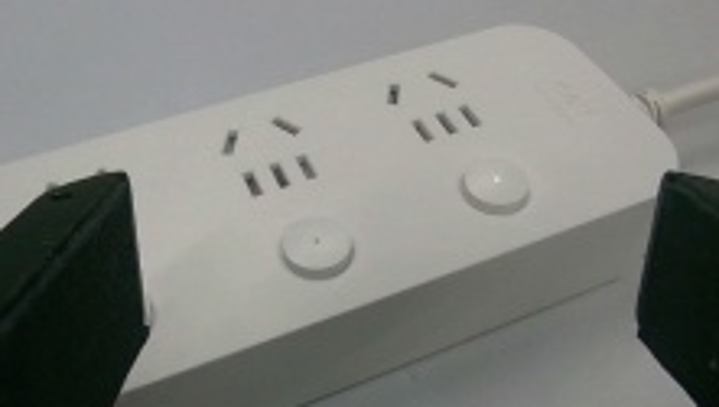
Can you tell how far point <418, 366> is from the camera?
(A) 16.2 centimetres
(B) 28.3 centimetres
(A) 16.2 centimetres
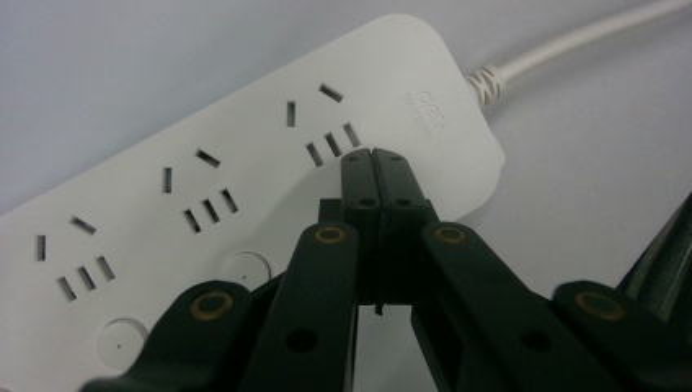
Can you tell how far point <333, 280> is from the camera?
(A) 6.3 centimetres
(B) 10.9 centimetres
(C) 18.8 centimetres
(A) 6.3 centimetres
